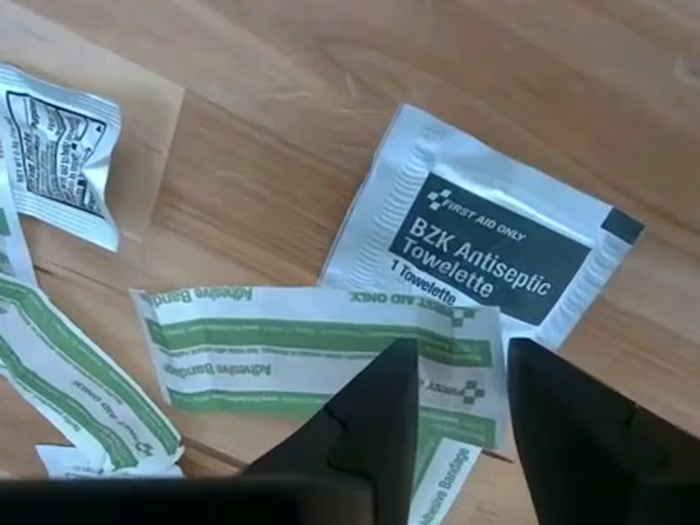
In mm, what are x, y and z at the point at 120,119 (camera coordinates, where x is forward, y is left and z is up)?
(114, 45, 28)

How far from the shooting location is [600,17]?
85 mm

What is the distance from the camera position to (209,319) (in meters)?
0.129

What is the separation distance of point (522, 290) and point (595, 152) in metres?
0.030

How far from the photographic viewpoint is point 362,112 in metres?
0.101

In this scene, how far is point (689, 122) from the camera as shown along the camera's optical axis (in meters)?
0.087

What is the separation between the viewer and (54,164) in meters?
0.122

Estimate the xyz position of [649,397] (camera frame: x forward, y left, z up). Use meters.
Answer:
(0.110, -0.065, -0.029)

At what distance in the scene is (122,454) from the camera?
156 mm

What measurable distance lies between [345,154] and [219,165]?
0.026 meters

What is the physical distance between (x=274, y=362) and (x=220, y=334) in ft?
0.045

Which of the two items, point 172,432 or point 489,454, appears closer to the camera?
point 489,454

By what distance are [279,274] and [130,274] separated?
1.39 inches

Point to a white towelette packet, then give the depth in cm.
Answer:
(495,239), 10.3 cm

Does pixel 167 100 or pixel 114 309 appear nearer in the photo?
pixel 167 100

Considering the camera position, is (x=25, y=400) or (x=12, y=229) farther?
(x=25, y=400)

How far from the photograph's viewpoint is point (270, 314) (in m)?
0.124

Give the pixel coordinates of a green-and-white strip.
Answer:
[457, 347]

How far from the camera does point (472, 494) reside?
0.133 meters
